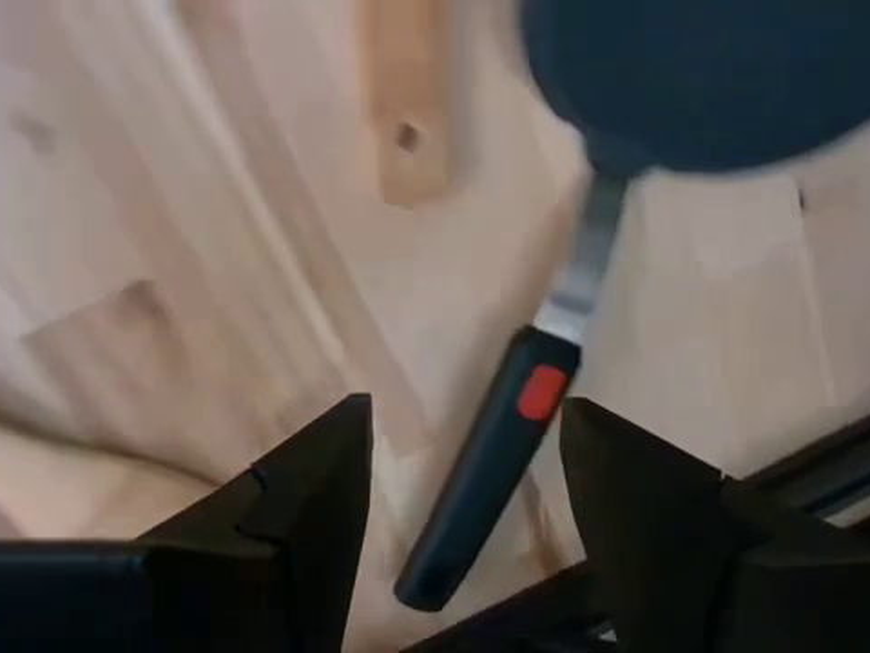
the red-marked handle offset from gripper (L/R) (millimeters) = right 15
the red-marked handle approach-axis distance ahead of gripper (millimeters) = 77
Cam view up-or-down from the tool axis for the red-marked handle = down
